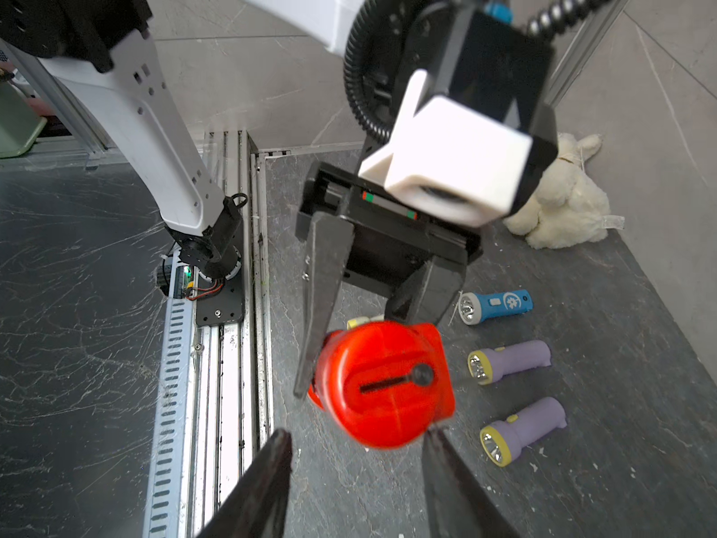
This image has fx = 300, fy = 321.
Input: So how far away from us is the spot at pixel (661, 461) in this picture? Round it. Say it as you would aloud.
Output: Forty-three centimetres.
Input: Camera-to-spot at pixel (206, 26) range? Round it. Say it as you would aloud.
Output: Fifty-one centimetres.
Input: Would the spot at pixel (77, 144) be more than 40 centimetres from the camera in this shot? Yes or no?
Output: Yes.
Input: Camera-to-spot at pixel (323, 232) range? Round it. Say it as you would aloud.
Output: Fourteen centimetres.
Input: Find the distance between the spot at pixel (183, 271) and the camera. Round it. Say it as you would aloud.
Output: Fifty centimetres.
Input: What's the distance from my viewpoint to the spot at pixel (174, 169)? Round it. Say it as you would aloud.
Output: Thirty-one centimetres.
